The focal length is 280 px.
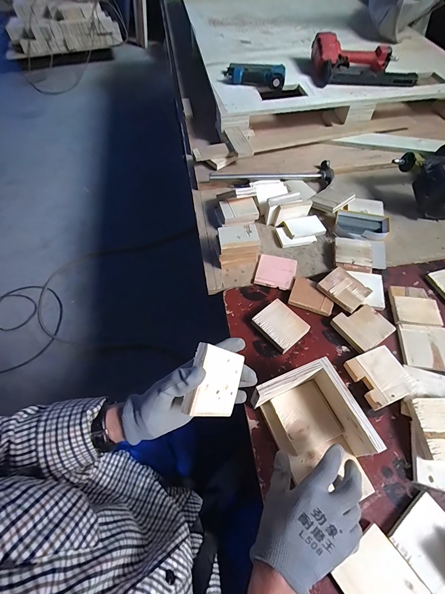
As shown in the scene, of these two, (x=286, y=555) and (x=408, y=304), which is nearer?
(x=286, y=555)

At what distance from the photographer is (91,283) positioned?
1365 millimetres

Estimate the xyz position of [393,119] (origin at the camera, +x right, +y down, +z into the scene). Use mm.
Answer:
(567, -590, 914)

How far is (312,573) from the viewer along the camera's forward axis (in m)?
0.30

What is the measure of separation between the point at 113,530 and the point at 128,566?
0.111ft

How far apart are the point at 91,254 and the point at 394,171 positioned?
1.35 meters

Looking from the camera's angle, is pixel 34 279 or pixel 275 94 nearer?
pixel 275 94

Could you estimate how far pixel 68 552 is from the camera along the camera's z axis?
0.22 m

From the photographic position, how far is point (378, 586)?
358mm

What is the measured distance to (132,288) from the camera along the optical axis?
4.502 ft

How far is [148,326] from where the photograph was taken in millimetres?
1257

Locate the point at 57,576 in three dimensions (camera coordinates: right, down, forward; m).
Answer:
(-0.120, 0.204, 0.201)

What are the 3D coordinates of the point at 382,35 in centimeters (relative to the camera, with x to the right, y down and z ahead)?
(61.5, -100.6, 105.9)

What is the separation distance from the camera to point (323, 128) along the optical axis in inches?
35.16

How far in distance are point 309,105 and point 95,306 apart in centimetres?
118.3

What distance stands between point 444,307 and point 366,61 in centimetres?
86.0

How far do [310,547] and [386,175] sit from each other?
892 mm

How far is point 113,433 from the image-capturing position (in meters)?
0.35

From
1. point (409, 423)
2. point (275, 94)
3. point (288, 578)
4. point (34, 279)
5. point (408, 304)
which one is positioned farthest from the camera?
point (34, 279)

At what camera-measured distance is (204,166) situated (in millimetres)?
825

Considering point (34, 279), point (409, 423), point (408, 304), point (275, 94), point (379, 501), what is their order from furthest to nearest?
point (34, 279)
point (275, 94)
point (408, 304)
point (409, 423)
point (379, 501)

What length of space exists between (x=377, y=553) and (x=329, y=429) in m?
0.16

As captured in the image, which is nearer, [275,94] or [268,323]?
[268,323]
